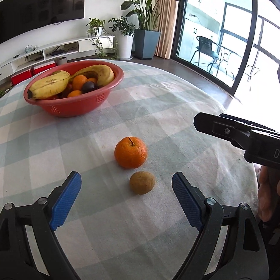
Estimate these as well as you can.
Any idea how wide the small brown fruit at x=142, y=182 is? 1.1 in
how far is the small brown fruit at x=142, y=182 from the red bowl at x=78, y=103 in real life 5.4 in
